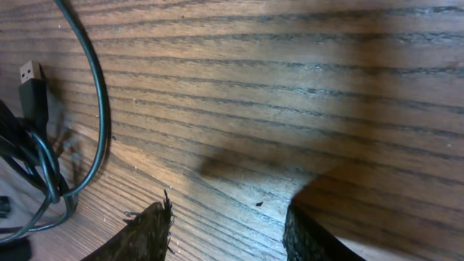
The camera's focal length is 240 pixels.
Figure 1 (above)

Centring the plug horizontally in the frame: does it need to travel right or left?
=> right
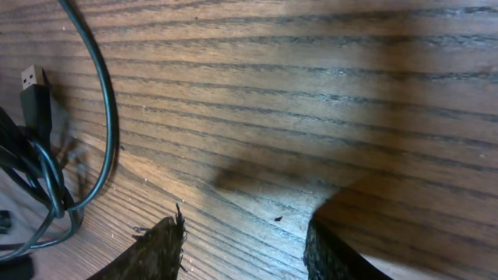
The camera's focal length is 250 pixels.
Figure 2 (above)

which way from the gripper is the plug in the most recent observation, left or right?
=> left
